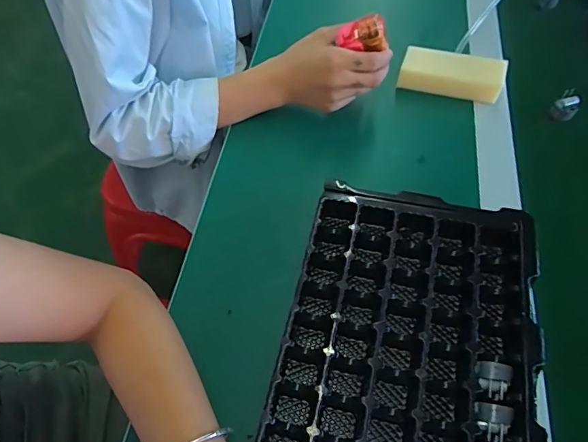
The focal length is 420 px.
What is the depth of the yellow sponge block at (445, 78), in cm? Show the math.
Edge pixels: (400, 67), (506, 83)
True span ≈ 13.5 cm
Apparent span = √((506 - 400)² + (83 - 67)²) = 107 px
Distance from the camera = focal length × true span / apparent span = 420 × 13.5 / 107 = 53.0 cm
